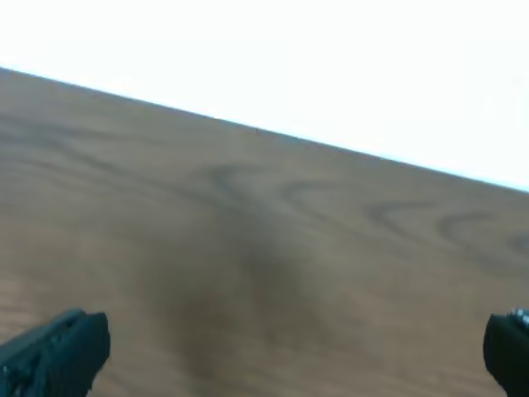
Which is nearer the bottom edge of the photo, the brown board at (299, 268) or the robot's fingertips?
the robot's fingertips
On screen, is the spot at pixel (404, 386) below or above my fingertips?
below
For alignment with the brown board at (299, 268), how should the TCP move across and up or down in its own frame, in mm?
left by 1; down by 200
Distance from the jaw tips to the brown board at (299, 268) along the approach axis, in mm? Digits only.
287
